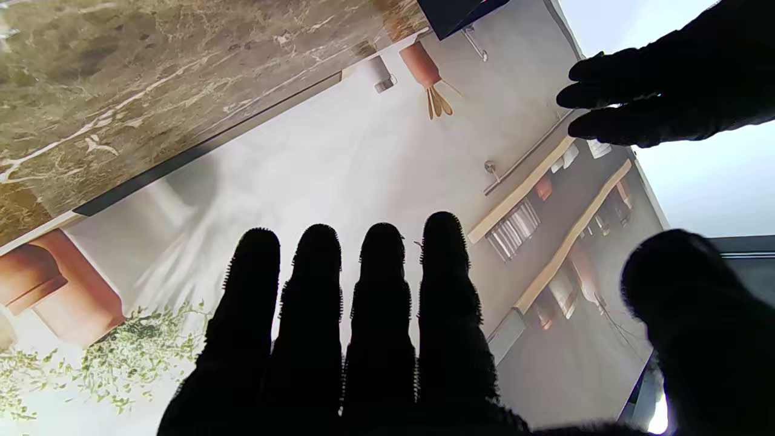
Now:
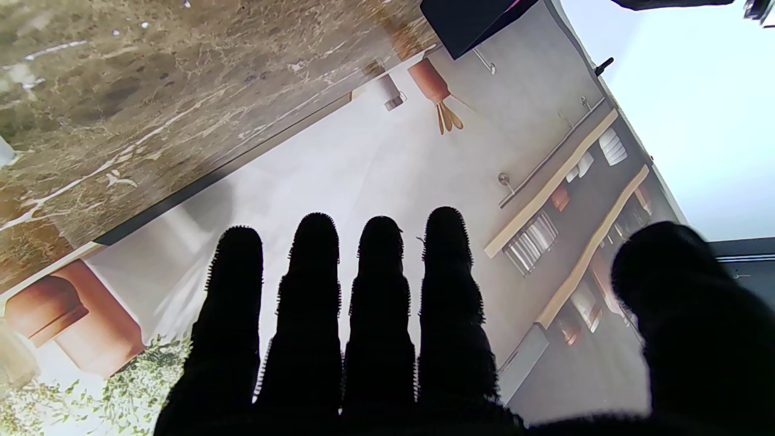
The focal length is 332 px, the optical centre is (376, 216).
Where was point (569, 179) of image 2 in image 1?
[554, 170]
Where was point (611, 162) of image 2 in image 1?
[596, 155]
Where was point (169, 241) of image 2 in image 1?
[151, 214]
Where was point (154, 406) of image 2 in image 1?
[133, 377]
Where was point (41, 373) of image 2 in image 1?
[18, 341]
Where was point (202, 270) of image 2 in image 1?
[185, 246]
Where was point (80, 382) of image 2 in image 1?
[58, 351]
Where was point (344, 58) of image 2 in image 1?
[332, 34]
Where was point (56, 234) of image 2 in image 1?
[33, 199]
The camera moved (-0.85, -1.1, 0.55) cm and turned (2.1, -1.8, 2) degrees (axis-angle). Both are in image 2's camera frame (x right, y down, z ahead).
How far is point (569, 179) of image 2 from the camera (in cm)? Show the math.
Same point in image 1: (554, 170)
Lens distortion: small
With the camera's turn undone = (554, 170) rotated by (-2.1, 1.8, -2) degrees = (565, 175)
Shift in x = 565 - 569 = -4 px, too small to triangulate
Depth by eye: about 86.9 cm
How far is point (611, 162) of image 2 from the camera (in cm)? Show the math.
Same point in image 1: (596, 155)
Lens distortion: small
With the camera's turn undone = (596, 155) rotated by (-2.1, 1.8, -2) degrees = (608, 158)
Shift in y = 158 - 162 = -4 px, too small to triangulate
Depth by eye: about 95.2 cm
